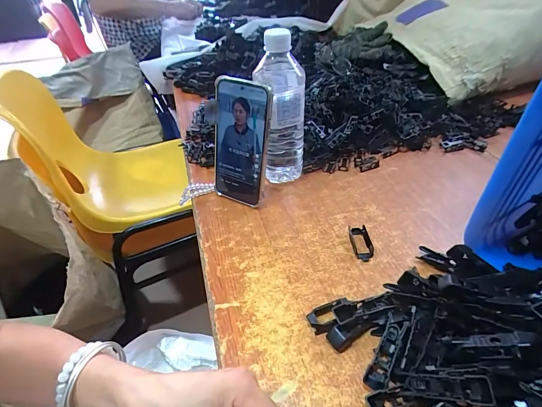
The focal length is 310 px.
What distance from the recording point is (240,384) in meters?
0.21

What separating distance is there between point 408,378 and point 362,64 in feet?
2.11

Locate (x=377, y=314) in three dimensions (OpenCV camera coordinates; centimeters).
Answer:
(10.4, 10.8, 29.9)

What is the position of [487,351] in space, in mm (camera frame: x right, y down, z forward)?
(177, 121, 250)

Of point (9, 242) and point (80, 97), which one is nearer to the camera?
point (9, 242)

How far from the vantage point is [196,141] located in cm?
57.6

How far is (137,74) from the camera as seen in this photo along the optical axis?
1046 mm

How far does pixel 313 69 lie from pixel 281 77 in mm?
361

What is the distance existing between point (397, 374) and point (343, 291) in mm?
97

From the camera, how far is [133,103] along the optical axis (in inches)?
42.31

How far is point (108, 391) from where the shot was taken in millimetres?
237

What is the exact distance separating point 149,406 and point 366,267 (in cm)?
26.0

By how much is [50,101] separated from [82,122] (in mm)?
346

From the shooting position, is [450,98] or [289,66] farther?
[450,98]

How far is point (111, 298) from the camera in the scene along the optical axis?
0.65m

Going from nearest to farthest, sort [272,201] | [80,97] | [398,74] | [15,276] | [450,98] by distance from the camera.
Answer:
1. [272,201]
2. [450,98]
3. [398,74]
4. [15,276]
5. [80,97]

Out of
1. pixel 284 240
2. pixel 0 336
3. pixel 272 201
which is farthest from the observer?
pixel 272 201

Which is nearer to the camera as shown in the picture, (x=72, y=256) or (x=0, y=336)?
(x=0, y=336)

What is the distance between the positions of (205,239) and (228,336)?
0.453ft

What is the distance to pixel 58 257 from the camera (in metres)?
0.86

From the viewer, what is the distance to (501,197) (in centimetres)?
30.8

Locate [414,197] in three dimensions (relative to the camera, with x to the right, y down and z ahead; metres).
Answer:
(0.211, -0.008, 0.450)

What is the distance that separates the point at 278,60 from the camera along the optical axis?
392mm
